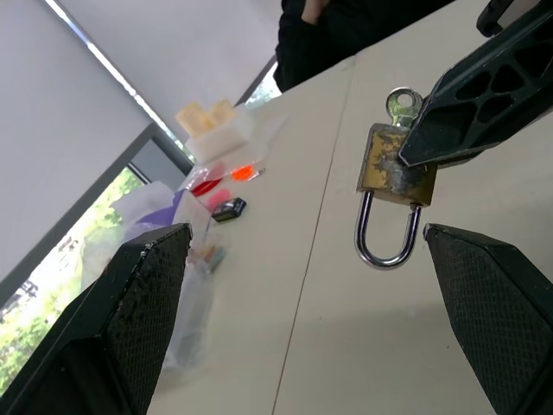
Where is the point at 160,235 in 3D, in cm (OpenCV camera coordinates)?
(-2.9, 0.7, 8.3)

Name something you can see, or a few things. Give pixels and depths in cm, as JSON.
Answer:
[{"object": "brass padlock", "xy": [397, 167], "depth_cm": 10.8}, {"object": "key", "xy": [403, 103], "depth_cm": 11.2}]

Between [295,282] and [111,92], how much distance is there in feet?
2.693

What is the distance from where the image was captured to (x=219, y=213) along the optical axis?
45.7 centimetres

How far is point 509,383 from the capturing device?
0.065 m

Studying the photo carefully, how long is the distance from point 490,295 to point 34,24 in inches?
41.66

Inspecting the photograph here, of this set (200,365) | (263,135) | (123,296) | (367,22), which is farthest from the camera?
(367,22)

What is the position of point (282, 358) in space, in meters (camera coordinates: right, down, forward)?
(0.005, 0.114, 0.255)

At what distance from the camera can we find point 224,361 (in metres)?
0.286

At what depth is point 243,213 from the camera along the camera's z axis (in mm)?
451

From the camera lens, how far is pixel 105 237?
16.33 inches

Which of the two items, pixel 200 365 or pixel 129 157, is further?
pixel 129 157

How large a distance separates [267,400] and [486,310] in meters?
0.209

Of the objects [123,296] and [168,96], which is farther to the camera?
[168,96]

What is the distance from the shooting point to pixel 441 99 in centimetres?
10.1

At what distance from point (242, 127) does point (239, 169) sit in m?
0.137

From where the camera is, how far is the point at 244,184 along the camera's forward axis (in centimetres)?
51.7

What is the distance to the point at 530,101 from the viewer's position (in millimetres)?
93
